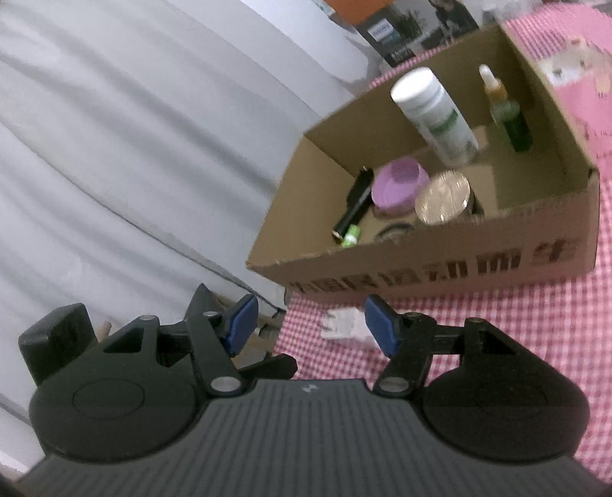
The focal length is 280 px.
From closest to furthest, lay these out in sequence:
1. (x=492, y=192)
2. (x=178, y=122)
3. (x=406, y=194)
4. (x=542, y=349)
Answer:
(x=542, y=349)
(x=492, y=192)
(x=406, y=194)
(x=178, y=122)

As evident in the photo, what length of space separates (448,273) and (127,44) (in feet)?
5.286

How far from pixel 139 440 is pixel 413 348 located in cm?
7.0

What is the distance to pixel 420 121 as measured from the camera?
9.93 inches

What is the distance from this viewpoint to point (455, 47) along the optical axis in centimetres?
21.9

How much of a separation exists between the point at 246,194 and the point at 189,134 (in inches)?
15.89

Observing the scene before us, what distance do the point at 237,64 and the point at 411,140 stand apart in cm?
136.3

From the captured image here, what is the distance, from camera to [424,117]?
246 mm

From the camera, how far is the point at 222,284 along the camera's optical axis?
1230mm

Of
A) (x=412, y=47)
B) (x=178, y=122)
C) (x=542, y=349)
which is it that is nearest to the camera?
(x=542, y=349)

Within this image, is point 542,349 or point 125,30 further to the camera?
point 125,30

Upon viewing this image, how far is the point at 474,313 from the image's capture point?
19.8 cm

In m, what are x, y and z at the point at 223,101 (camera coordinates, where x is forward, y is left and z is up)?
(1.269, 0.444, 0.678)

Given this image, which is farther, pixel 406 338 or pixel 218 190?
pixel 218 190

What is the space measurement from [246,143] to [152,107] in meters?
0.511

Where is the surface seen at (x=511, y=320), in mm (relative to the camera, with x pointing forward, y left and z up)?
(168, -148, -62)

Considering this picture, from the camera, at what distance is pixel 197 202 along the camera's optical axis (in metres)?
1.194

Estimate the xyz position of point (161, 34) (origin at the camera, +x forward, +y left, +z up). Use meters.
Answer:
(1.048, 0.788, 1.053)

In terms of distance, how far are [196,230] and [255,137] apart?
0.556 m

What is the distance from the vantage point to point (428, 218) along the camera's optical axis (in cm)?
23.1

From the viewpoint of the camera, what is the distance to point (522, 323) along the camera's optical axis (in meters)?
0.159

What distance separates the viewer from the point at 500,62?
0.666 ft

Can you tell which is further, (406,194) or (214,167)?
(214,167)
